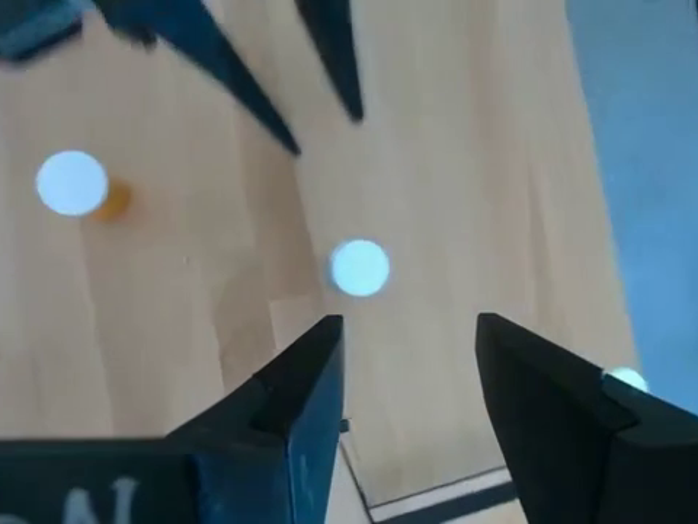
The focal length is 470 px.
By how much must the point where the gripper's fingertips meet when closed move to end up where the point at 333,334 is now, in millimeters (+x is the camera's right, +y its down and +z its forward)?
(-16, -4, -13)

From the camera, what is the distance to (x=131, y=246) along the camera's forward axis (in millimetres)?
400

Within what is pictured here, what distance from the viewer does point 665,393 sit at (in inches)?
52.73

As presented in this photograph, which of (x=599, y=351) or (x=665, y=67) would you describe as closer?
(x=599, y=351)

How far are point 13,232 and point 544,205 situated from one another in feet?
1.335

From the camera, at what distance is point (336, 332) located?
0.098 meters

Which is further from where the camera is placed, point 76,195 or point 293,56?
point 76,195

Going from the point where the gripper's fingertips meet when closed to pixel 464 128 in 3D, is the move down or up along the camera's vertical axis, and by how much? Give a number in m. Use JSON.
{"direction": "up", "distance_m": 0.102}

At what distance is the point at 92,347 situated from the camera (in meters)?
0.393

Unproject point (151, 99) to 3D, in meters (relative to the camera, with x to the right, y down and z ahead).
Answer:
(-0.169, -0.139, 0.407)

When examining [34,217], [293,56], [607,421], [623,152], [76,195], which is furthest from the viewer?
[623,152]

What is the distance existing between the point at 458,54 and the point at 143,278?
301mm

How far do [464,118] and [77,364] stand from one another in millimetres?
356

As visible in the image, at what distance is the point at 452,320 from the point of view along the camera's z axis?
28.8 cm

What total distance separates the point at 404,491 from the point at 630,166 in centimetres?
139.4

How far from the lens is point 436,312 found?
286 millimetres

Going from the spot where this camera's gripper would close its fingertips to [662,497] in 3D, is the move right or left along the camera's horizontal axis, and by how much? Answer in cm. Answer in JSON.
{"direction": "right", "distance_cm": 2.1}

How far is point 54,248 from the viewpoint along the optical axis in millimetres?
391

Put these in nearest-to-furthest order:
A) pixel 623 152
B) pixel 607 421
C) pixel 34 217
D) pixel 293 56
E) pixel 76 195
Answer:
pixel 607 421, pixel 293 56, pixel 76 195, pixel 34 217, pixel 623 152

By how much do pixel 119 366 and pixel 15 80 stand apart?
25.0cm

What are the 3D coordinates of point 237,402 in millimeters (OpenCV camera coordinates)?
(-16, 20, 67)

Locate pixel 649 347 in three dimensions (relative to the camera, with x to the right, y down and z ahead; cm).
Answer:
(87.1, 24.7, 133.9)

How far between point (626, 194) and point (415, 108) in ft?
4.299

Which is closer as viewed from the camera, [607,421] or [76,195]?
[607,421]

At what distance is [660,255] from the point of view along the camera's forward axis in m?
1.354

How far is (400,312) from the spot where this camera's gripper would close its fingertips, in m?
0.176

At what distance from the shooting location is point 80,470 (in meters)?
0.036
